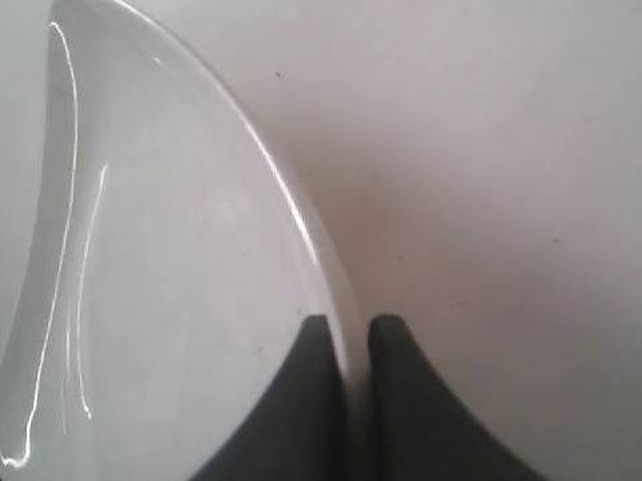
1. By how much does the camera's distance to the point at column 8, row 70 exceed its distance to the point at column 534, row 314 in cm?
17.2
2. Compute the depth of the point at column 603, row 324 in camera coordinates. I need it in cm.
16.1
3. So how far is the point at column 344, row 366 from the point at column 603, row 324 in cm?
8.3
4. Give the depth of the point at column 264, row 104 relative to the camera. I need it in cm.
23.4
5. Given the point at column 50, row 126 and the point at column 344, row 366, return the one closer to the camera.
point at column 344, row 366
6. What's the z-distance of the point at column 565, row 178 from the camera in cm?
16.8
